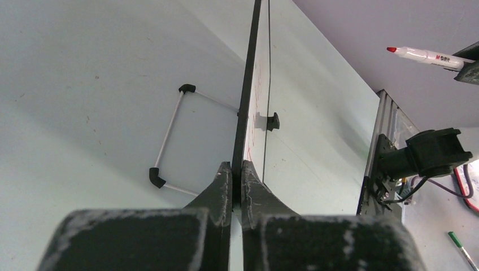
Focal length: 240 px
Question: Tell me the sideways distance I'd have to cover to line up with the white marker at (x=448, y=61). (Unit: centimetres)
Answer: Right by 16.9 cm

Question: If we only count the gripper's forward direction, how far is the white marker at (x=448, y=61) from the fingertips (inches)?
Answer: 3.5 in

